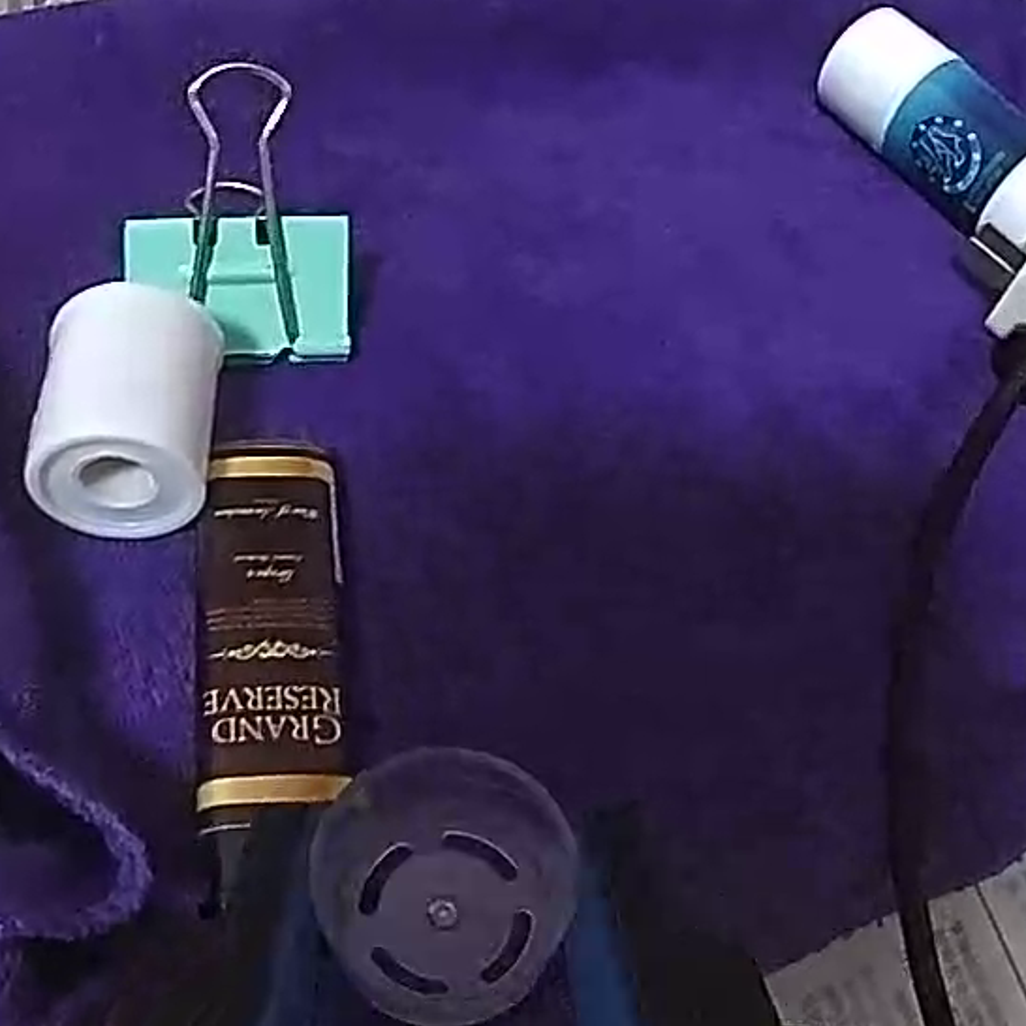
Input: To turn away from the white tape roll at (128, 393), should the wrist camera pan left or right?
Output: right
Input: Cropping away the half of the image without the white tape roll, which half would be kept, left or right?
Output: left
